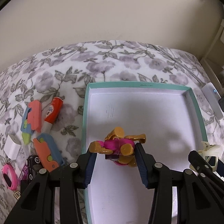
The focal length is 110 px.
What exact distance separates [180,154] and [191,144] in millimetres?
39

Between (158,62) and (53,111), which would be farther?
(158,62)

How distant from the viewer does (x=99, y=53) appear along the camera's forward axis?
0.28 meters

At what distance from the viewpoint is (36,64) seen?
0.28 m

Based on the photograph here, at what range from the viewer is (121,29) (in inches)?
11.70

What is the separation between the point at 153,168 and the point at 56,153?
0.15 metres

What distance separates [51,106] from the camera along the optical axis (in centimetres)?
18.2

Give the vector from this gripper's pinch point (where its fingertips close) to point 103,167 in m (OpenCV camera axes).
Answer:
(-0.017, 0.046, 0.025)

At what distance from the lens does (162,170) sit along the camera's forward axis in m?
0.06

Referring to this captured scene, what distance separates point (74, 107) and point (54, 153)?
0.320 feet

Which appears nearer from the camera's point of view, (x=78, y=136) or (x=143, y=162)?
(x=143, y=162)

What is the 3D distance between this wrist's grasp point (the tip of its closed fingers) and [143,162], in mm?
57

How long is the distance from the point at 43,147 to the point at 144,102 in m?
0.21

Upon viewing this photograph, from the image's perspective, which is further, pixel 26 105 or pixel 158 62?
pixel 158 62

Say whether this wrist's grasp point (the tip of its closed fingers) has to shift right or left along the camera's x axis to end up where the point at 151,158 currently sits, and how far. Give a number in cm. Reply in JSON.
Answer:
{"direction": "right", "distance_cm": 3.1}

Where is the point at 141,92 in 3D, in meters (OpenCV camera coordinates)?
(0.061, -0.041, 0.213)

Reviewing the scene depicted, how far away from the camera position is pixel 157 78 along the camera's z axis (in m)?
0.24

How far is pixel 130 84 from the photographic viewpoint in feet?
0.64

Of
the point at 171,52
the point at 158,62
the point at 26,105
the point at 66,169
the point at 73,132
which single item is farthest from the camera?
the point at 171,52

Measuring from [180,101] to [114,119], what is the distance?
158 millimetres

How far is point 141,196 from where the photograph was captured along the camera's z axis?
0.13 meters

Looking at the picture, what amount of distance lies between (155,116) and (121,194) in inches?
6.00

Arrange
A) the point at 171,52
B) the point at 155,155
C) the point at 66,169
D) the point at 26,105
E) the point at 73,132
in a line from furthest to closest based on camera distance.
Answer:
the point at 171,52 > the point at 26,105 > the point at 73,132 > the point at 155,155 > the point at 66,169

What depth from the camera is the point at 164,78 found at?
24.0 cm

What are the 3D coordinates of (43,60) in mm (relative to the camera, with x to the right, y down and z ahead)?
(-238, -182, 281)

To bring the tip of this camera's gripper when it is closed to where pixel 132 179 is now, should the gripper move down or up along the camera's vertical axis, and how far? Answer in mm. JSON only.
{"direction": "down", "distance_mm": 66}

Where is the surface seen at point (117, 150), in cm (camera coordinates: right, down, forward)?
(0.5, 3.7, 9.9)
